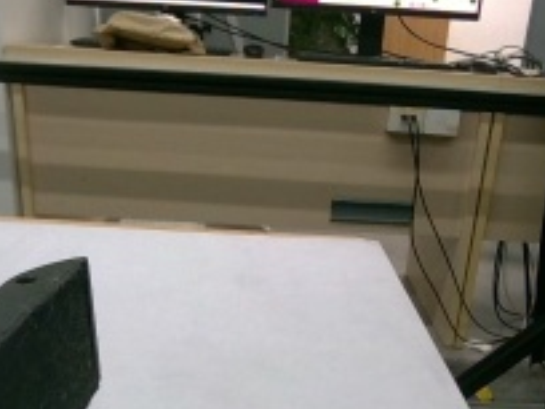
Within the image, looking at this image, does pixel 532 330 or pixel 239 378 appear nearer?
pixel 239 378

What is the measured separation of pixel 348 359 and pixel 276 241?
17.9 cm

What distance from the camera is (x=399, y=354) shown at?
0.903 feet

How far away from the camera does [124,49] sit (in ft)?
4.647

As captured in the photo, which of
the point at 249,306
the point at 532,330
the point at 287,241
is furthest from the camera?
the point at 532,330

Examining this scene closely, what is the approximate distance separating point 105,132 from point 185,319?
46.46 inches

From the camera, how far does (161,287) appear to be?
347mm

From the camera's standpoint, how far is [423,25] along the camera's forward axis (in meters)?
1.841

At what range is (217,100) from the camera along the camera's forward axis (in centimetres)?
137.1

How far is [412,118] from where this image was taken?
4.464ft

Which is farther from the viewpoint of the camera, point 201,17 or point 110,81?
point 201,17

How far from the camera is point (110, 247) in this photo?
414mm

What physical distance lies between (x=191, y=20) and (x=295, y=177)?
636mm

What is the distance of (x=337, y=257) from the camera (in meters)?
0.408

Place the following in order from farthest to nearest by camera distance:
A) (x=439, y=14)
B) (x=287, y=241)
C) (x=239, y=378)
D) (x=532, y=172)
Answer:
(x=439, y=14) > (x=532, y=172) > (x=287, y=241) > (x=239, y=378)

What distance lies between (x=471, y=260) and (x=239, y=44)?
94.1 cm

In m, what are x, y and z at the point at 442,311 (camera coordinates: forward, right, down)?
(1.465, 0.436, 0.276)

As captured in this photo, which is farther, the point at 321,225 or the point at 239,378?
the point at 321,225

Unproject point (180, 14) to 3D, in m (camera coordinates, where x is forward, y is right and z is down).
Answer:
(1.718, -0.263, -0.542)

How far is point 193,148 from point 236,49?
0.524 meters

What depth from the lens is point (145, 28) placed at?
1.380 metres

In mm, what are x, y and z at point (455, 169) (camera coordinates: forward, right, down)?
(1382, 438, -82)

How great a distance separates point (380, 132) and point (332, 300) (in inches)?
42.72
